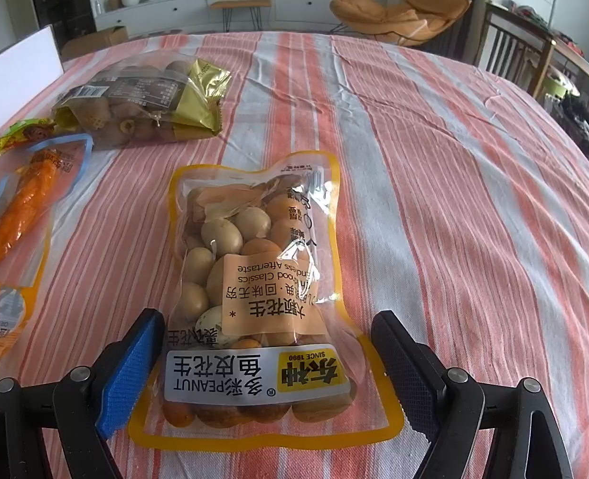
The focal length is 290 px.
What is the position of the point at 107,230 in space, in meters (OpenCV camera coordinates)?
(-0.106, -0.005, 0.143)

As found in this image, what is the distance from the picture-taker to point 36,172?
0.144 m

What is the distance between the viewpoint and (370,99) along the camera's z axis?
0.251 meters

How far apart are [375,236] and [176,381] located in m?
0.118

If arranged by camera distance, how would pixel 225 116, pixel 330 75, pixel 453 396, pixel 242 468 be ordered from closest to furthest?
pixel 453 396 < pixel 242 468 < pixel 225 116 < pixel 330 75

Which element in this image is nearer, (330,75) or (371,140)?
(371,140)

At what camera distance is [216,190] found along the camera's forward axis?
13.8 cm

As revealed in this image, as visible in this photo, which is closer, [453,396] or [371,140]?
[453,396]

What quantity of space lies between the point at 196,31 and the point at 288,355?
113.90 inches

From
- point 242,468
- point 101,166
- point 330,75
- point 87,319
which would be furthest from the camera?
point 330,75

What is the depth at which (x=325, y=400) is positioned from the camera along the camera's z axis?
0.282 feet

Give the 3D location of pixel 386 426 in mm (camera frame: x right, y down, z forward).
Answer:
(39, 75, 97)

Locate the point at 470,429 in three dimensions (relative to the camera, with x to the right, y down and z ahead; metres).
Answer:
(0.044, 0.045, 0.050)

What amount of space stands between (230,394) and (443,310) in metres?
0.106

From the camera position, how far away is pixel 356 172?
0.184m

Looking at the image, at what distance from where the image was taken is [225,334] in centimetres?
9.3

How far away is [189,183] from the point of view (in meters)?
0.162

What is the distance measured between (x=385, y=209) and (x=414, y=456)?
0.432ft

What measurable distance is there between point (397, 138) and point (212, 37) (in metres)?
0.347

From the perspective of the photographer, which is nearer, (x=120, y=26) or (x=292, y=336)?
(x=292, y=336)

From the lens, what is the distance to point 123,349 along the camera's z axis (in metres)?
0.076

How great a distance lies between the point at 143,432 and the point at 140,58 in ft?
0.841

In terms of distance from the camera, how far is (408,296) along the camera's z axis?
0.133 metres
